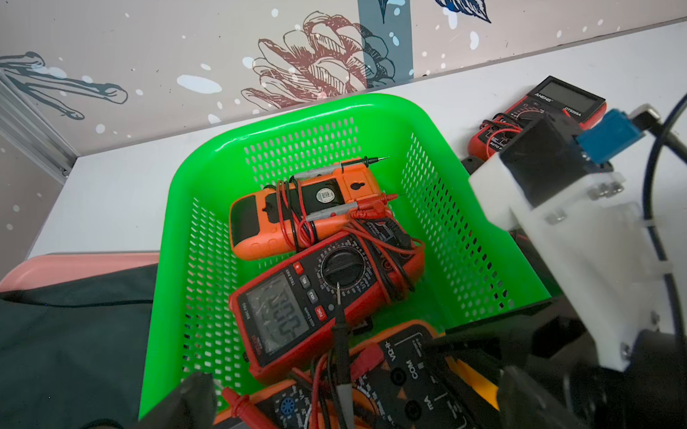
Where along the depth axis is pixel (526, 49), counting from the camera? Tell me briefly.
Approximately 55.4 centimeters.
Report the depth value at pixel (449, 90). Tell me briefly.
48.7 centimeters from the camera.
what is the distance from camera to pixel (55, 159) minus the distance to pixel (473, 271)
Tell me briefly.
by 28.4 centimeters
